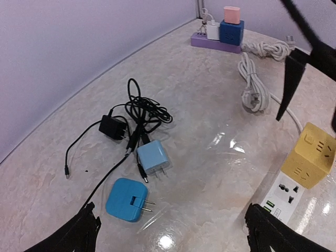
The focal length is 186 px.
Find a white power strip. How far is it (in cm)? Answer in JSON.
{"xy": [284, 194], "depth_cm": 21.1}
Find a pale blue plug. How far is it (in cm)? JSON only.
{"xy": [152, 156], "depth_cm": 29.1}
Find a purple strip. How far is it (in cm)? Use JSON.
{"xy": [215, 42], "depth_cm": 49.6}
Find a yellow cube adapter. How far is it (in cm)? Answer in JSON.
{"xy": [312, 155], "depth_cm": 17.8}
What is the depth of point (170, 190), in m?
0.28
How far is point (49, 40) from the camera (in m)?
0.39
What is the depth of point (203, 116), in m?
0.36
